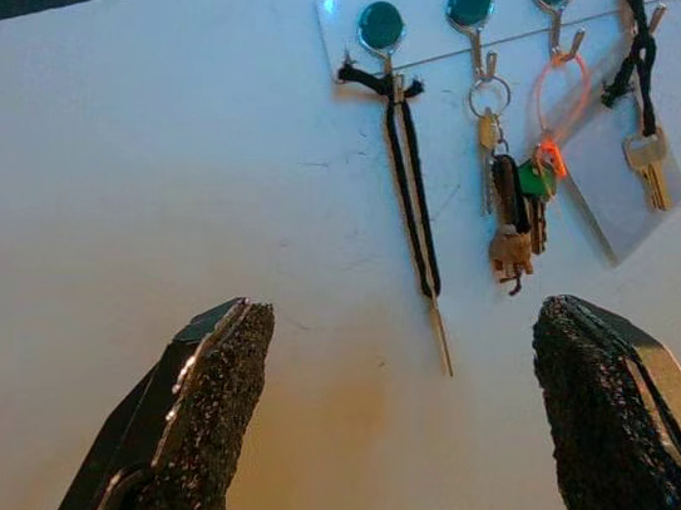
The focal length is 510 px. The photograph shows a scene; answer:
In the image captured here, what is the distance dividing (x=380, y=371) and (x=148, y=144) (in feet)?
0.524

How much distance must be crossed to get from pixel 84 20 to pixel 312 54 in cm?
9.3

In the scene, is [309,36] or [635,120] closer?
[309,36]

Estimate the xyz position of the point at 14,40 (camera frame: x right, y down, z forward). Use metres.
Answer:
(-0.131, -0.086, 0.205)

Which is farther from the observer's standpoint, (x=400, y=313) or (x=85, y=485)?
(x=400, y=313)

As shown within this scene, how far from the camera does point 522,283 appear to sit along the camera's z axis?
27.0 cm

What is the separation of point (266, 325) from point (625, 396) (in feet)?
0.228

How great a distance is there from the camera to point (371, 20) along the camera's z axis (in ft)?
0.718

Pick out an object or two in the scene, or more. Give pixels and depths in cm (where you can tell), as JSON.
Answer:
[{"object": "black-corded key", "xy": [409, 204], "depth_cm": 24.1}, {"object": "tagged key", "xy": [649, 161], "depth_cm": 25.6}, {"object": "orange ring", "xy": [557, 84]}]

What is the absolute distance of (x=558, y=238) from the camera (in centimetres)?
26.5

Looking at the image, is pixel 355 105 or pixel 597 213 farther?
pixel 597 213

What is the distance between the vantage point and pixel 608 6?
9.18 inches

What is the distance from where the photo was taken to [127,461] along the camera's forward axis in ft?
0.220

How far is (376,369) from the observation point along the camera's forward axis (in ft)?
0.891

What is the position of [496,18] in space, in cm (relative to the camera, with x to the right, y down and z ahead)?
(7.0, -10.6, 22.7)

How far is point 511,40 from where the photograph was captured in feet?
0.757

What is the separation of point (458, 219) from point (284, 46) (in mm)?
115

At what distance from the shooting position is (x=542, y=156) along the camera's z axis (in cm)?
23.9
